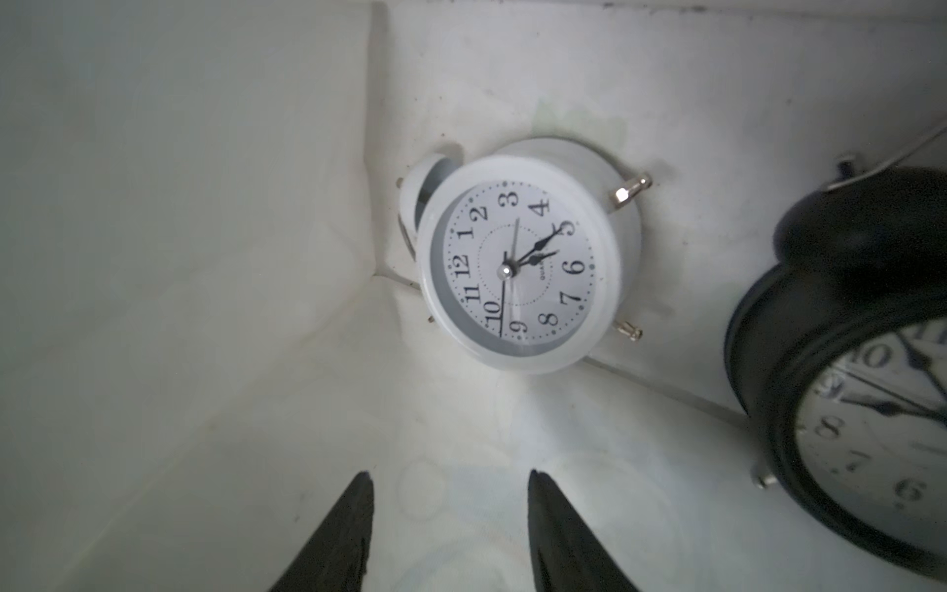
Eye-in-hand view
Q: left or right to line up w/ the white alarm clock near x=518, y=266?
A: right
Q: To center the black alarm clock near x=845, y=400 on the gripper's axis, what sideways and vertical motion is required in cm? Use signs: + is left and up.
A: -11.0, 2.1
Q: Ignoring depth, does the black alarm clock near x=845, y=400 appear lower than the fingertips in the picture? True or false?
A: False.
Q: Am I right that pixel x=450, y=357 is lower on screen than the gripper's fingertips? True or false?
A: False.
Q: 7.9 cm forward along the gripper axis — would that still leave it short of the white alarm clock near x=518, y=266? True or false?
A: False.
